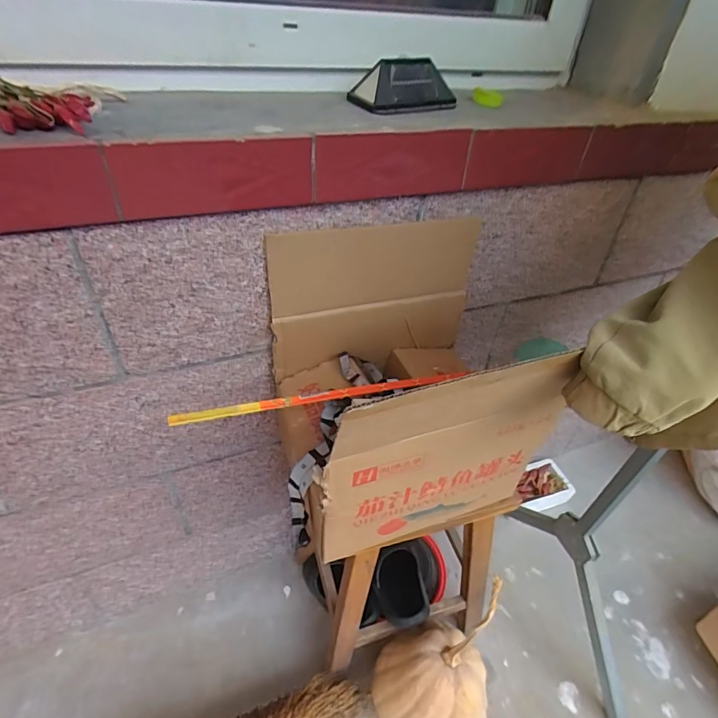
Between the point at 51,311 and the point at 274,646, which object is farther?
the point at 274,646

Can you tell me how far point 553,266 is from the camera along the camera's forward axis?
719mm

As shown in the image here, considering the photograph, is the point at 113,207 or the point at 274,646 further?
the point at 274,646

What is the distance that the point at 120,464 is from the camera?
0.635 metres

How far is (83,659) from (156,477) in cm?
46.2

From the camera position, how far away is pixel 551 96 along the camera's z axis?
0.662 meters

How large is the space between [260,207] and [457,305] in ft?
1.092

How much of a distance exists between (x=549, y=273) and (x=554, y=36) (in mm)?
345

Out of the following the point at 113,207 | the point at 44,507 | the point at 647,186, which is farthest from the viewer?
the point at 647,186

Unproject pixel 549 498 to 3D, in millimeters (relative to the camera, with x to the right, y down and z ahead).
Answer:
(487, 357, 1106)

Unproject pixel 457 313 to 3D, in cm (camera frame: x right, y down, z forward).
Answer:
(15.5, -7.2, 67.9)

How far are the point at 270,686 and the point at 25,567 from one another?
47.0cm

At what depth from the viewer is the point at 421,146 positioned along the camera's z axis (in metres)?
0.497

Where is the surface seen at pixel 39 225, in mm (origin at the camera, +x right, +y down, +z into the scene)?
(-301, -126, 408)

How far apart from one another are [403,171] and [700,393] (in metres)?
0.370

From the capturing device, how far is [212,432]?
2.181ft

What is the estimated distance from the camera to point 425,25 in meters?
0.581

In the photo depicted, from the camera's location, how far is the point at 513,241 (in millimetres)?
655

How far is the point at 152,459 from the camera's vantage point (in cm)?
65.2

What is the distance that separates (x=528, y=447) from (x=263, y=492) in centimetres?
48.5

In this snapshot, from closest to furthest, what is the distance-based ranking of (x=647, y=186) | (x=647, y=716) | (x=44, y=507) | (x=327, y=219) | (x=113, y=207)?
(x=113, y=207) → (x=327, y=219) → (x=44, y=507) → (x=647, y=186) → (x=647, y=716)

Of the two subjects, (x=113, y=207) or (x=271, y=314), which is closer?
(x=113, y=207)

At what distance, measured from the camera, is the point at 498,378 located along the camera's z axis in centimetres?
37.2
